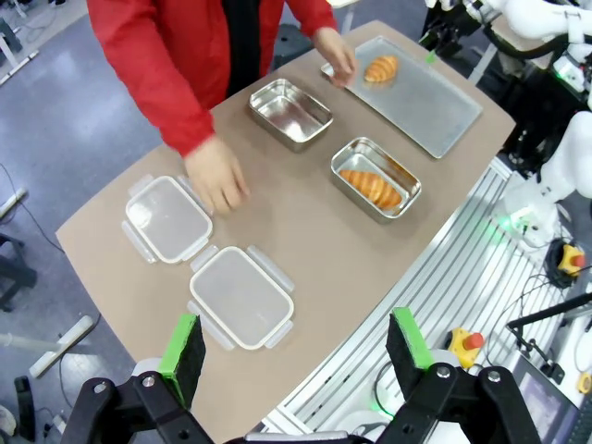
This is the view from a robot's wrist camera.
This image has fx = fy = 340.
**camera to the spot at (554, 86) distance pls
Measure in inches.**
55.9 inches

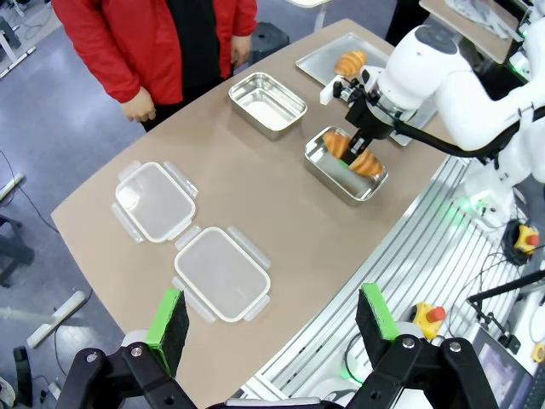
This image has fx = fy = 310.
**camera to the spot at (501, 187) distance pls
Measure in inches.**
30.7 inches

